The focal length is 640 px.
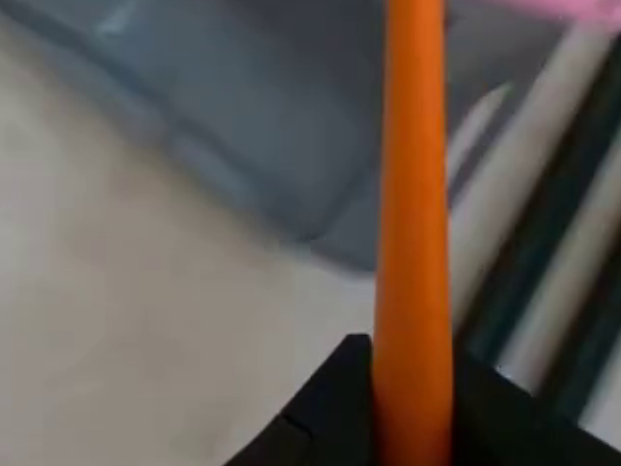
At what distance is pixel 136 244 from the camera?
25.1 cm

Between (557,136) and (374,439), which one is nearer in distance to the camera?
(374,439)

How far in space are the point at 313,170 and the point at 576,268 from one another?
14.2 centimetres

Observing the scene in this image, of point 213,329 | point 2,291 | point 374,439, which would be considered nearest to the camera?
point 374,439

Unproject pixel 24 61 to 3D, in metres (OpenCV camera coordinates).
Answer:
(-0.107, -0.064, 0.243)

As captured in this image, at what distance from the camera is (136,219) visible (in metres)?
0.25

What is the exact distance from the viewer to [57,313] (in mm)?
241

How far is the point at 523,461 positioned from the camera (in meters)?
0.06

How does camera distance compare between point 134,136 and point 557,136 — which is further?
point 557,136

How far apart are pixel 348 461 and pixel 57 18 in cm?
23.5

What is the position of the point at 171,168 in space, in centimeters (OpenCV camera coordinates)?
(-5.5, -2.6, 25.7)

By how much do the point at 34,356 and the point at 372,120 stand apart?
168 millimetres

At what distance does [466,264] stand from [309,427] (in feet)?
0.77

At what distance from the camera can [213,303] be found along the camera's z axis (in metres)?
0.26

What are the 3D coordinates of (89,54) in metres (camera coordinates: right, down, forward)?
(-0.085, -0.069, 0.250)

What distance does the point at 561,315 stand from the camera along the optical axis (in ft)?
1.00

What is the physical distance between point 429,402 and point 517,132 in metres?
0.26

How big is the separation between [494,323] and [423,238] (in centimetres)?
22.2

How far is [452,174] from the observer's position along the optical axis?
0.29m

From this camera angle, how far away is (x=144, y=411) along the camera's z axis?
0.814 ft

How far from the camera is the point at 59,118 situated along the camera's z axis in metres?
0.24

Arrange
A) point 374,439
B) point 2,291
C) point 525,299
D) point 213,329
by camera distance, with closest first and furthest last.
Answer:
point 374,439 → point 2,291 → point 213,329 → point 525,299

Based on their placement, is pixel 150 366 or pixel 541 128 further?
pixel 541 128
